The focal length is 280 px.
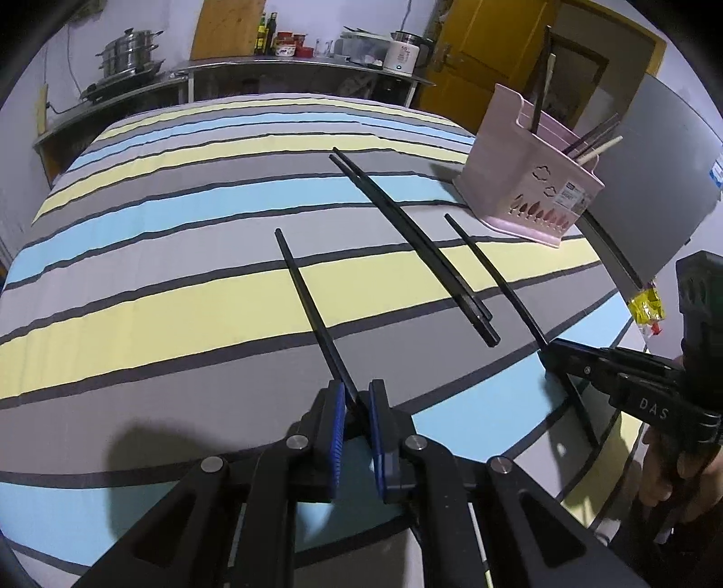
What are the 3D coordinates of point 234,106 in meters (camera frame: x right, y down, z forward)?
(-0.201, -0.338, 0.323)

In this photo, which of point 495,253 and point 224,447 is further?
point 495,253

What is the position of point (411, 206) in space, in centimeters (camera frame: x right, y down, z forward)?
(4.7, -9.6, 23.1)

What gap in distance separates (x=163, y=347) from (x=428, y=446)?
13.2cm

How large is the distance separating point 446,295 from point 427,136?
1.156 feet

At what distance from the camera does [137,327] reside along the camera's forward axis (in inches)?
4.69

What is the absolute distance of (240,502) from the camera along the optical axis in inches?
2.48

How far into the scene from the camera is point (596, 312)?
0.766 feet

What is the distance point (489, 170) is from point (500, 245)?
80 mm

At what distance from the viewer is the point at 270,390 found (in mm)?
124

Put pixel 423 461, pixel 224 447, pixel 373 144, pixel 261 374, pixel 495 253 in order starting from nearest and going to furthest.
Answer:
pixel 423 461
pixel 224 447
pixel 261 374
pixel 495 253
pixel 373 144

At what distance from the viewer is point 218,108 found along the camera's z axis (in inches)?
12.30

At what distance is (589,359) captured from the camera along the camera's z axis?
137 millimetres

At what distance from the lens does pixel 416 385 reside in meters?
0.14

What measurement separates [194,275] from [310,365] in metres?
0.09

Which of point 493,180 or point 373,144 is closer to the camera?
point 493,180

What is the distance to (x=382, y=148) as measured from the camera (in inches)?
11.54

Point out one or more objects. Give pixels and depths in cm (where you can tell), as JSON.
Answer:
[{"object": "steamer pot", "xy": [129, 54]}, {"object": "grey panel", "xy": [654, 180]}, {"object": "basket", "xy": [528, 180], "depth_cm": 20.5}, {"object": "yellow door", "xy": [488, 49]}, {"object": "yellow packet", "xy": [649, 310]}, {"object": "counter", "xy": [316, 61]}]
